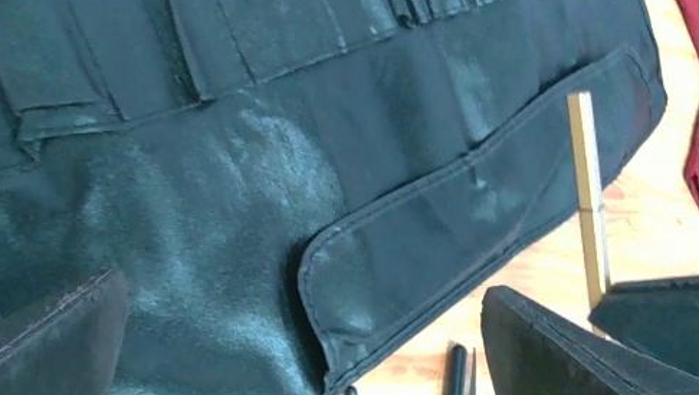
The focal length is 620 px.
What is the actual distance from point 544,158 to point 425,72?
3.62 inches

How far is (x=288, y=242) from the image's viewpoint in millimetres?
260

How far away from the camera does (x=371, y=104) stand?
0.973 feet

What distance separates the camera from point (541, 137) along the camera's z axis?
1.192 feet

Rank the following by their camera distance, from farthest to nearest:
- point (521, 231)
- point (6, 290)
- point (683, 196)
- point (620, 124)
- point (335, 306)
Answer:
point (683, 196), point (620, 124), point (521, 231), point (335, 306), point (6, 290)

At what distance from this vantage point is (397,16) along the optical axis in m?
0.31

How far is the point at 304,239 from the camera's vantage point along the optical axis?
0.869ft

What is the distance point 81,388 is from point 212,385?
12.1 cm

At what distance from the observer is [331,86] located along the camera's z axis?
282mm

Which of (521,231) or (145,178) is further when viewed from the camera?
(521,231)

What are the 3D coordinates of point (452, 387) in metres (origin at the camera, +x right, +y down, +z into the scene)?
(0.051, 0.095, 0.311)

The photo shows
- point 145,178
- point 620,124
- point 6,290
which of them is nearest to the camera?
point 6,290

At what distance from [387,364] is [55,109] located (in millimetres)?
182

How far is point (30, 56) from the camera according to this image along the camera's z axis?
20.1 cm

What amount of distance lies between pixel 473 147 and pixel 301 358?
151 mm

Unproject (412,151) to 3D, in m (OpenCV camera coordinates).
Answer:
(0.030, -0.022, 0.310)

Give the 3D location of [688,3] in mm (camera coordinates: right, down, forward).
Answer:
(269, -154, 516)

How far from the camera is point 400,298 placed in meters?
0.29

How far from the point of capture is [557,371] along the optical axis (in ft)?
0.35

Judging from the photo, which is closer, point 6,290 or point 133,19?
point 6,290

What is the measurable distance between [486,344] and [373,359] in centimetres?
13.9

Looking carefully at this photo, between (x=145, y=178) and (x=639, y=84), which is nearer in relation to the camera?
(x=145, y=178)
